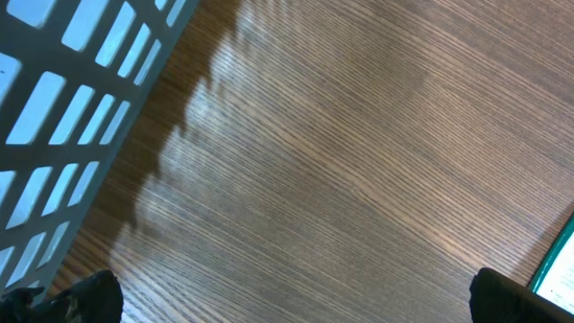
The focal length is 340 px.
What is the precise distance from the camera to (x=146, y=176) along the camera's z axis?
242mm

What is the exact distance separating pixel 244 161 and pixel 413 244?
0.134m

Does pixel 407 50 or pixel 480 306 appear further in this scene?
pixel 407 50

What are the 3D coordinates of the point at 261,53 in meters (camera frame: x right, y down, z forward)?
(-0.018, -0.076, 0.242)

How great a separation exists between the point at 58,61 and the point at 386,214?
0.677ft

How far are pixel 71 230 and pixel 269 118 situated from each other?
15.5 cm

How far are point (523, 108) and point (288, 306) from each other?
0.221m

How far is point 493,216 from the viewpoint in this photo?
0.236 meters

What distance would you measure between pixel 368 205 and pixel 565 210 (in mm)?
143

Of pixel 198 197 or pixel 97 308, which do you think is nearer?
pixel 97 308

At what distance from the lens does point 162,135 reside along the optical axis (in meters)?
0.243

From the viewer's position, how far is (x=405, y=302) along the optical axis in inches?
9.31

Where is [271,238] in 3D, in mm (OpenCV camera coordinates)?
(-11, 55, 239)

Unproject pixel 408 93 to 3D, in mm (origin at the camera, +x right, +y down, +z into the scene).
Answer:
(87, -48, 240)

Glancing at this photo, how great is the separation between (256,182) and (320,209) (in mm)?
50

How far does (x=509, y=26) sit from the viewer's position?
23.9 centimetres

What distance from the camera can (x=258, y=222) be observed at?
0.787 feet

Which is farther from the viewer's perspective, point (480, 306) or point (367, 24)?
point (367, 24)

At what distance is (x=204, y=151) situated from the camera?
24.2cm

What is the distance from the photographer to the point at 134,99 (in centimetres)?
22.5

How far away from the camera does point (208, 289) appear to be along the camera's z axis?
0.786ft
